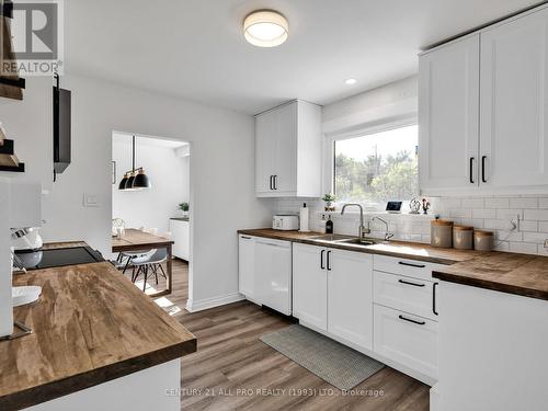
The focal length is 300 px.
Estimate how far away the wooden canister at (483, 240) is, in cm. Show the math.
Opposite edges: (483, 230), (483, 251)
Real size ≈ 15.4 cm
Apparent size = 251 - 230 = 21 px
Depth = focal length × real size / apparent size = 300 × 15.4 / 21 = 220.0 cm
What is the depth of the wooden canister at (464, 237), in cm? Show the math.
Opposite edges: (463, 225), (463, 249)
Real size ≈ 18.2 cm
Apparent size = 249 - 225 = 24 px
Depth = focal length × real size / apparent size = 300 × 18.2 / 24 = 227.5 cm
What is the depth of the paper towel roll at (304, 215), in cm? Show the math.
Opposite edges: (304, 202), (304, 232)
Real size ≈ 34.6 cm
Apparent size = 232 - 202 = 30 px
Depth = focal length × real size / apparent size = 300 × 34.6 / 30 = 346.0 cm
